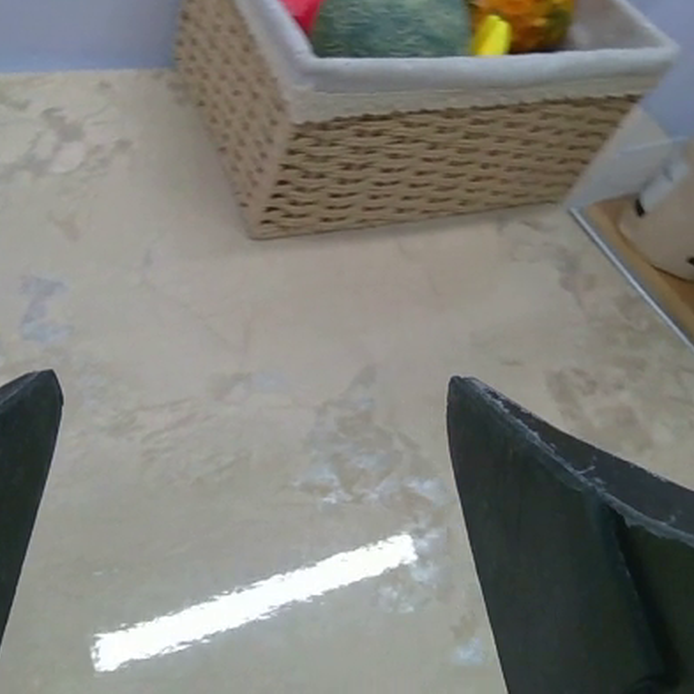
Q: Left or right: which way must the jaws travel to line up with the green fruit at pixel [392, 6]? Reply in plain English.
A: Pretty sure it's right.
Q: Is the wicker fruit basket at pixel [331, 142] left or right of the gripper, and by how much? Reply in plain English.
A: Close to 4.1 cm right.
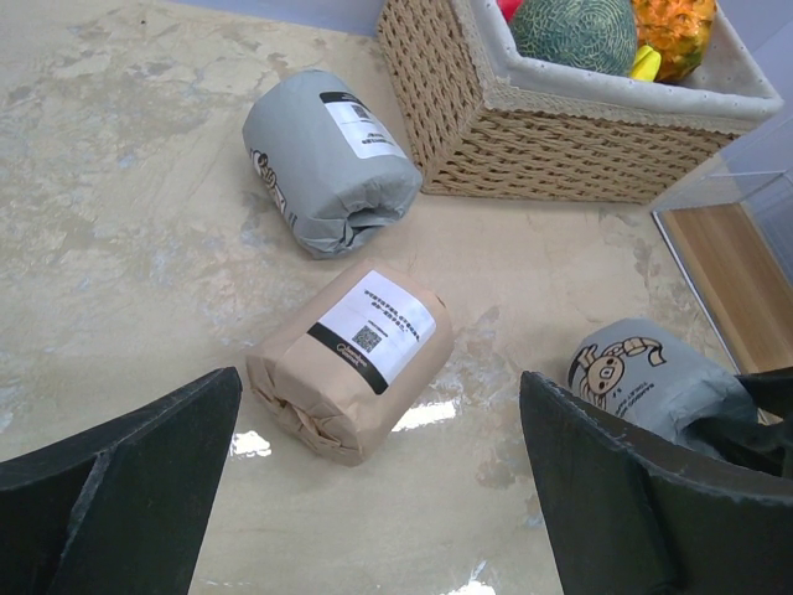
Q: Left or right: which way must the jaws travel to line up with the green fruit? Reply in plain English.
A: Pretty sure it's right.
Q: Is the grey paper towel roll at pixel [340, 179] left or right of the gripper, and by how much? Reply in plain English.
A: Close to 3.8 cm left.
